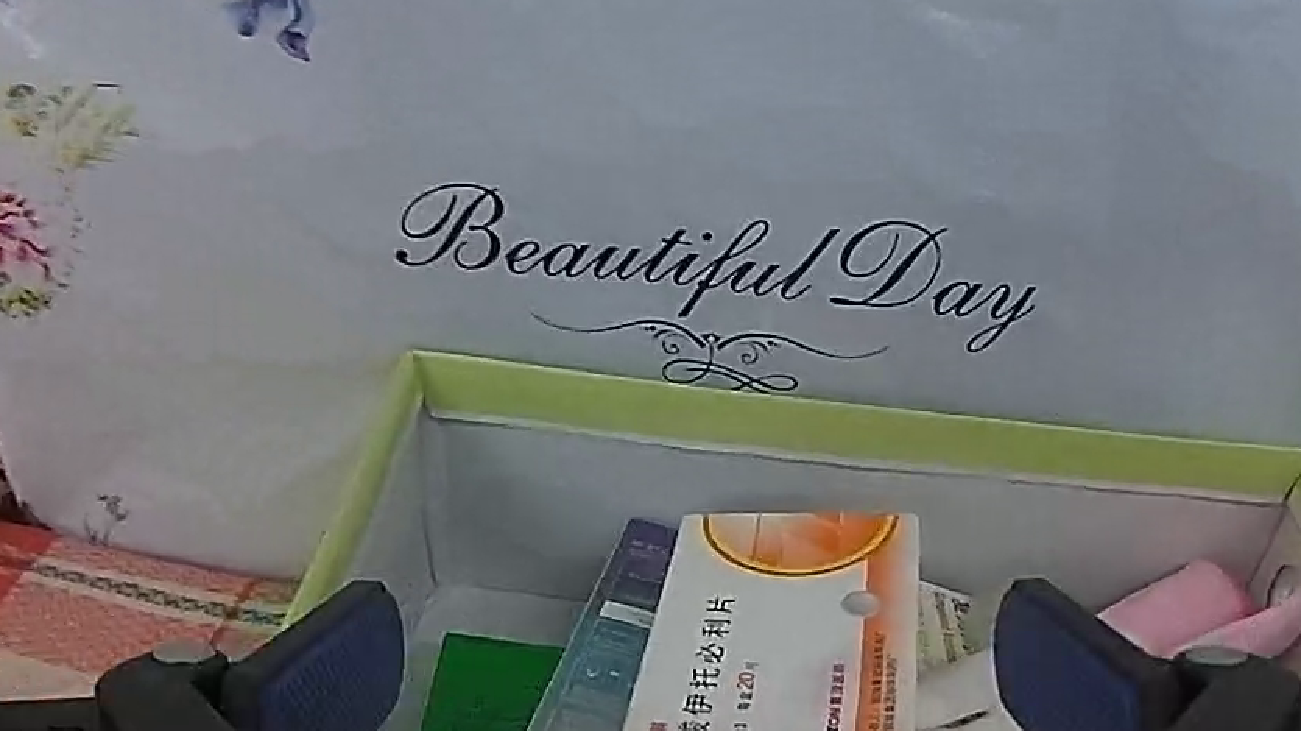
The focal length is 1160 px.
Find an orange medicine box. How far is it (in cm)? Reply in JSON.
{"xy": [768, 727], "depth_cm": 24.3}
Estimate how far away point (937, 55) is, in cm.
27.8
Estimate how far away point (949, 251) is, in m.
0.302
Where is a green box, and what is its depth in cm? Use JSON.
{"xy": [491, 494], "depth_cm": 34.2}
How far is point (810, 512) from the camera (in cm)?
33.8
